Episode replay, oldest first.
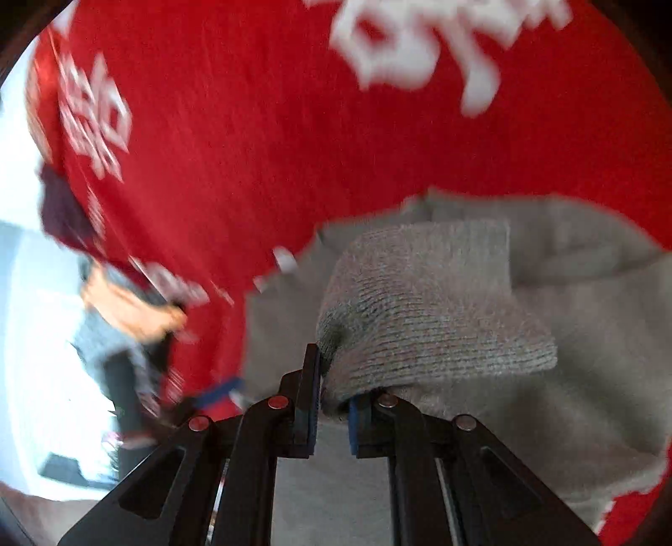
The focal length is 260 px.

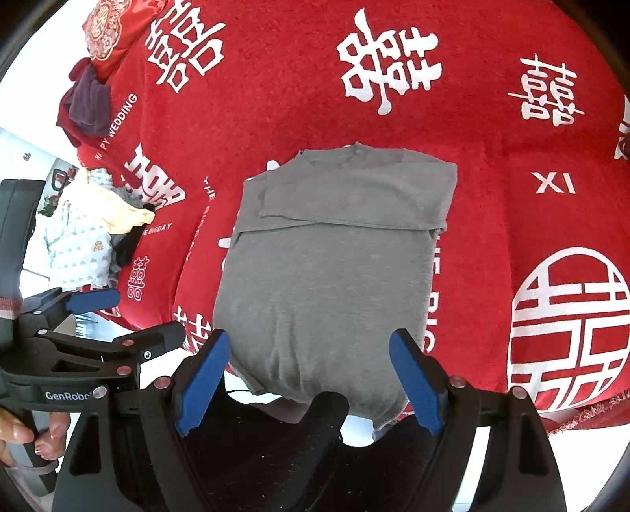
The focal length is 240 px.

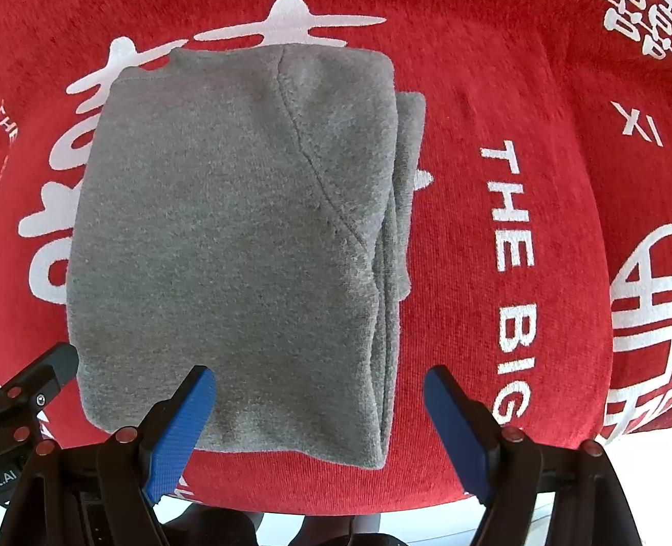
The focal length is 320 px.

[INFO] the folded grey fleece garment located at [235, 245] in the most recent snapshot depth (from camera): 5.9 inches.
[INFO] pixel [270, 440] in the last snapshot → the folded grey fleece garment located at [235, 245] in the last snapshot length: 4.2 inches.
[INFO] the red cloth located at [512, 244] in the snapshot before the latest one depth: 11.3 inches.
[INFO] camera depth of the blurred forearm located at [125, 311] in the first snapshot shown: 29.6 inches.
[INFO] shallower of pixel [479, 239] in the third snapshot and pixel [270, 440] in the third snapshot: Pixel [270, 440] in the third snapshot.
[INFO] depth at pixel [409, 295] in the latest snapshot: 7.5 inches.
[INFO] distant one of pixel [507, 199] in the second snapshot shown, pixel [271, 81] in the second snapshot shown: Pixel [271, 81] in the second snapshot shown.
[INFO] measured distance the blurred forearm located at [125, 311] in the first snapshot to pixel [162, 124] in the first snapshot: 34.4 inches.
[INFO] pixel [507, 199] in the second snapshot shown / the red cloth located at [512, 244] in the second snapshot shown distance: 3.5 inches.
